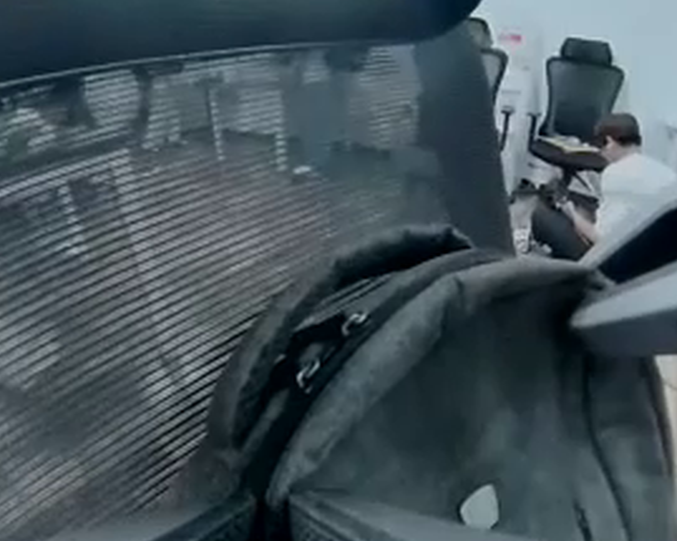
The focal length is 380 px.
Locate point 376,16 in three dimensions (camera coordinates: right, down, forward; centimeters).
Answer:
(2.5, -14.0, 19.2)

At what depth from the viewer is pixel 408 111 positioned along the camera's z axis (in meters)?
0.259

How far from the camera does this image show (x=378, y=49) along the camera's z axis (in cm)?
22.1

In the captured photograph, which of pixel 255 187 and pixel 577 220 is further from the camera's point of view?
pixel 577 220

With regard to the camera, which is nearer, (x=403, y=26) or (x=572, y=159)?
(x=403, y=26)

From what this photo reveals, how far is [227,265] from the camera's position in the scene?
175mm

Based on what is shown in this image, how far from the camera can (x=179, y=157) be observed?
150mm

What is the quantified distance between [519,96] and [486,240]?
270.0 cm

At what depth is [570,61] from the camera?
7.353ft

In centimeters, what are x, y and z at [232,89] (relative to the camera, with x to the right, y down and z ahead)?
(-4.6, -8.5, 16.2)

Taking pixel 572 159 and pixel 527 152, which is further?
pixel 527 152

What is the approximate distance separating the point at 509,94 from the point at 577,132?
518 mm

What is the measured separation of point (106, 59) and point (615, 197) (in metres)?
1.830

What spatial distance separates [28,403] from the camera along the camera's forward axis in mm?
116

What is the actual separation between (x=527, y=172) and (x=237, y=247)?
2925mm

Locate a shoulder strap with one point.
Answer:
(328, 368)

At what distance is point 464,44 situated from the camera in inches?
12.16

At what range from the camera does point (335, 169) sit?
217mm
